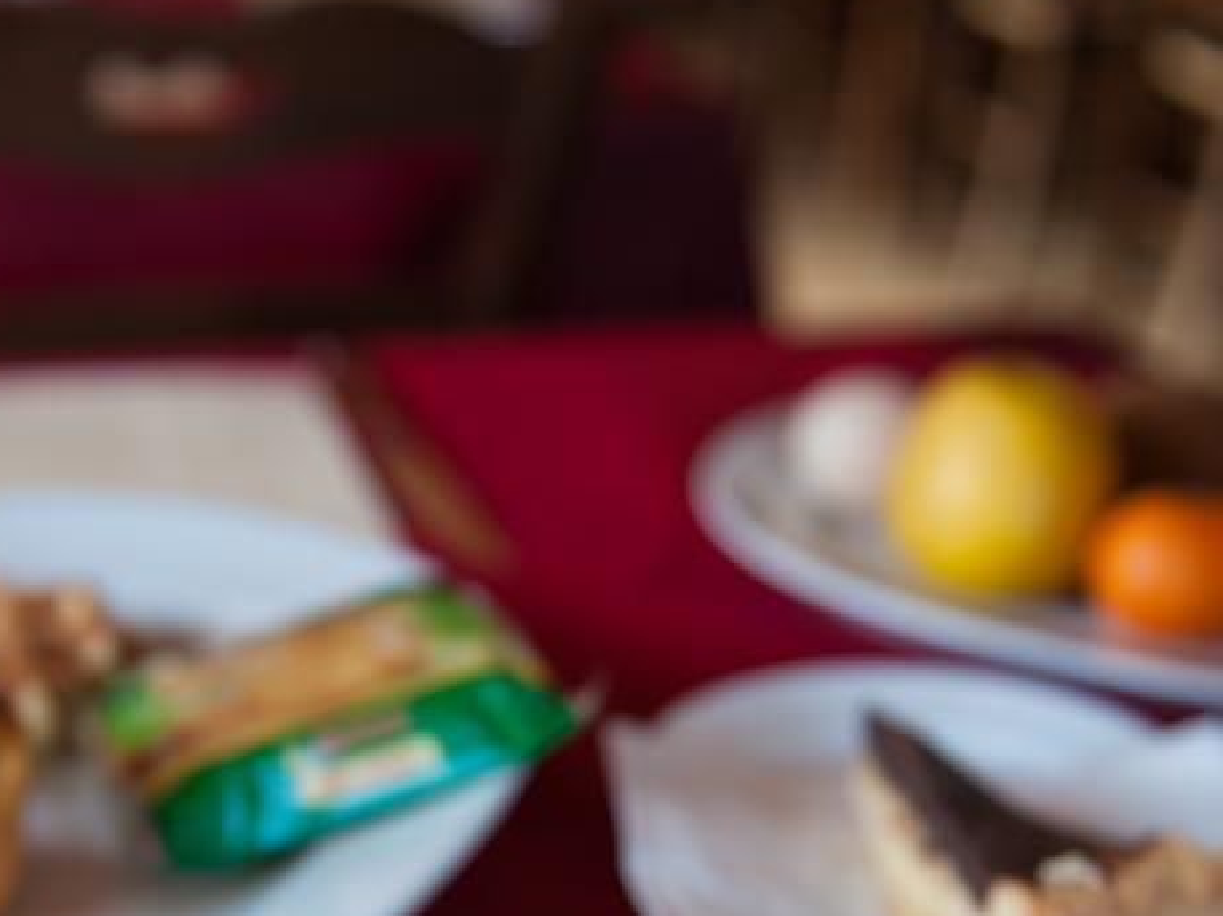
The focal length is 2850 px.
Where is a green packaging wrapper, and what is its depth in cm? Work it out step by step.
Location: (327, 725)
Endpoints: (118, 773), (546, 671)
Apparent size = sqrt((546 - 118)^2 + (773 - 671)^2) = 440 px
Physical size: about 10.3 cm
Distance from the camera = focal length * physical size / apparent size = 2850 * 10.3 / 440 = 66.7 cm
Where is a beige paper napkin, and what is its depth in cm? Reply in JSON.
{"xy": [78, 433], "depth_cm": 94.8}
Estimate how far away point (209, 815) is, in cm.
65.3
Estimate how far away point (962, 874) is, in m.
0.61
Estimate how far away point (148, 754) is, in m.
0.67
